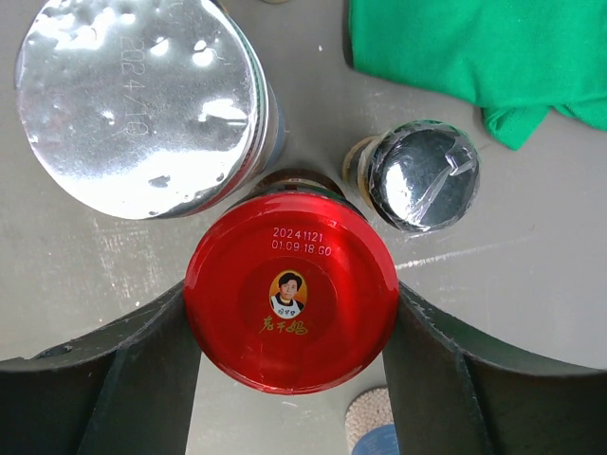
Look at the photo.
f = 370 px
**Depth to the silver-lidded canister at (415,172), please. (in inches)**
5.2 inches

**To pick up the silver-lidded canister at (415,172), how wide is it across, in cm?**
4.0 centimeters

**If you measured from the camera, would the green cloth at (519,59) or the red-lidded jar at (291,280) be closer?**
the red-lidded jar

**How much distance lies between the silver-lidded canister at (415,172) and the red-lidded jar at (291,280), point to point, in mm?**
61 millimeters

